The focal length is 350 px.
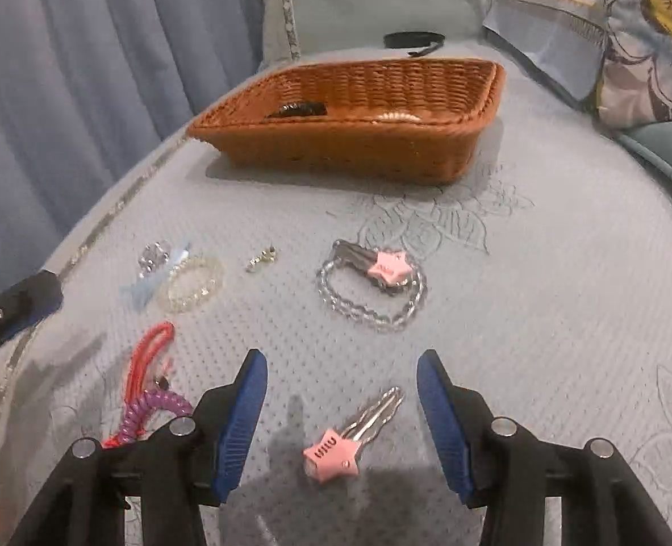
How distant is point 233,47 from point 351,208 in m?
1.029

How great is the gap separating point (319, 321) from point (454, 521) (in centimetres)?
12.1

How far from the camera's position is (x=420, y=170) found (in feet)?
0.800

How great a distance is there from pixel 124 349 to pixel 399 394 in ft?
0.594

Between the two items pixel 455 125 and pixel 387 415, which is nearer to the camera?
pixel 387 415

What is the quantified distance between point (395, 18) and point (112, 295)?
3.582 feet

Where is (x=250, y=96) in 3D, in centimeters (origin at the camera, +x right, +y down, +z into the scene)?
(-10.3, -21.0, 37.3)

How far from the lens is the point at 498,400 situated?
0.136 meters

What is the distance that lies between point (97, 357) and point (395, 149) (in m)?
0.258

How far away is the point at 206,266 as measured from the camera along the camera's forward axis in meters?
0.244

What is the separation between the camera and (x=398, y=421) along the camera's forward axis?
14.1 centimetres

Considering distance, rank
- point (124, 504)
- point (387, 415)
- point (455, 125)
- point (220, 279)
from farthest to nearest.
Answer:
point (220, 279) > point (455, 125) > point (387, 415) > point (124, 504)

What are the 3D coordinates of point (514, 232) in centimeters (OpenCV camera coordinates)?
(11.6, -2.6, 20.6)

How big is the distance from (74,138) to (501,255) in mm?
672

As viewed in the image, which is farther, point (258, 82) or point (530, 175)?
point (258, 82)

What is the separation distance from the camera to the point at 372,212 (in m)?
0.246

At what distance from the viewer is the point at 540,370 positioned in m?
0.140

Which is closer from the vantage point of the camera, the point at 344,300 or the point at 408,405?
the point at 408,405

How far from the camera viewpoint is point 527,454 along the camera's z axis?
62 millimetres

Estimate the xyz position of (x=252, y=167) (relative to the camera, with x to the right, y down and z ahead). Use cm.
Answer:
(-8.5, -10.6, 33.7)

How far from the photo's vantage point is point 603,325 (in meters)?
0.146

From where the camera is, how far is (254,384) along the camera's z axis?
0.337 feet

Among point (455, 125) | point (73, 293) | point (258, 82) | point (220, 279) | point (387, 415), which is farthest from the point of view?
point (258, 82)
